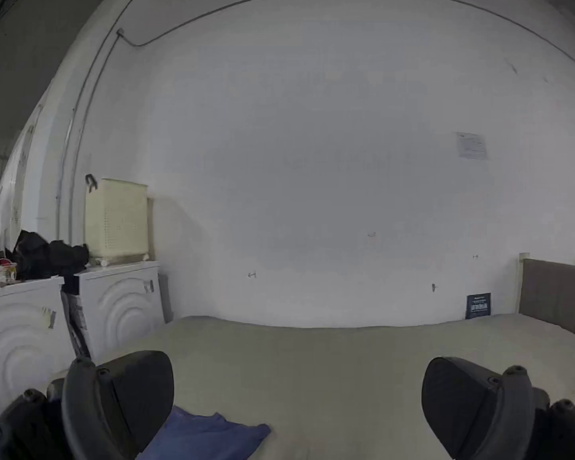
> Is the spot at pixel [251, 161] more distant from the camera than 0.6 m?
Yes
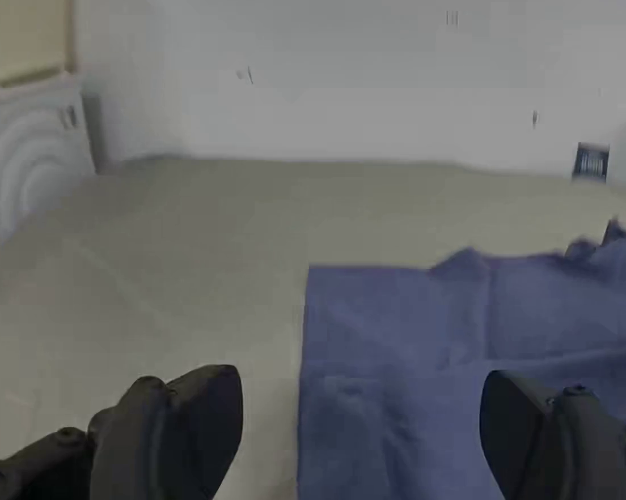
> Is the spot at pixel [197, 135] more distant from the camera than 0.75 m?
Yes
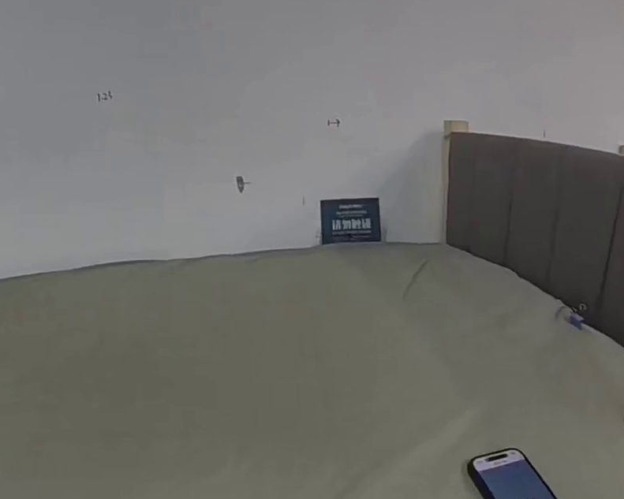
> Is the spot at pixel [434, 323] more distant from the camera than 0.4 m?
Yes
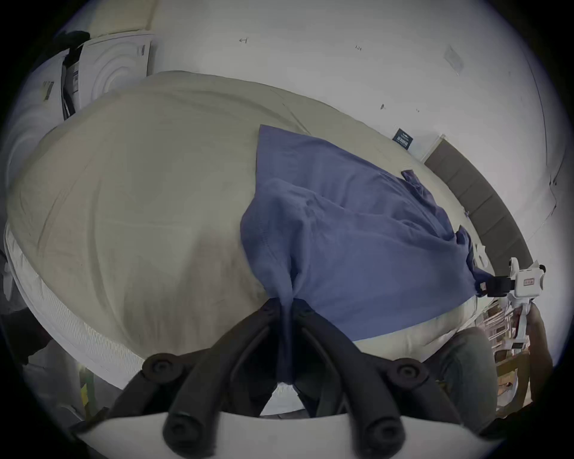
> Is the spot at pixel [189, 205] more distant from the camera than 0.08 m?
Yes
